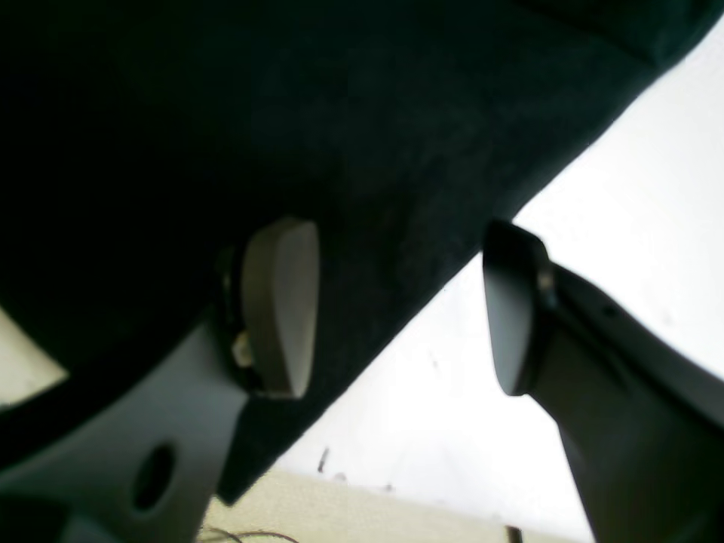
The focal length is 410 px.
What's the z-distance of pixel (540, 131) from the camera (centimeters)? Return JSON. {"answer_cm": 13.9}
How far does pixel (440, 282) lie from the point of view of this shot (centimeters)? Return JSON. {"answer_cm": 13.2}
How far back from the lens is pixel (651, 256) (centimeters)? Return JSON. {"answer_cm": 14.5}
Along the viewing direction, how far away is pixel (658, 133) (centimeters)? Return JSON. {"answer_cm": 14.6}
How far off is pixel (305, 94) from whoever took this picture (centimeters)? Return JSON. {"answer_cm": 13.4}
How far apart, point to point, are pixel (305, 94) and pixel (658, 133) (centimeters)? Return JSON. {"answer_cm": 13.0}
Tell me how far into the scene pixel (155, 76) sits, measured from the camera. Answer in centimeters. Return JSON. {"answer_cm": 13.3}
